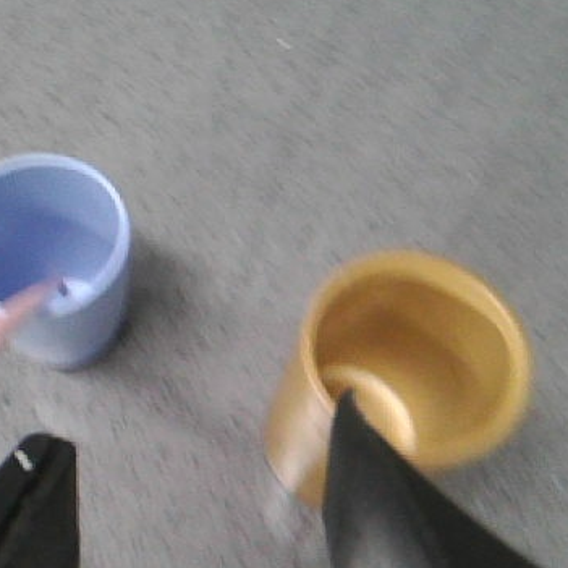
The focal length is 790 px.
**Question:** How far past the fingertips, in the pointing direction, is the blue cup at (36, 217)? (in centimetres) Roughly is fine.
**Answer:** approximately 26 centimetres

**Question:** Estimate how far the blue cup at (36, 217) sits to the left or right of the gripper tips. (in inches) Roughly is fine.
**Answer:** left: 3 inches

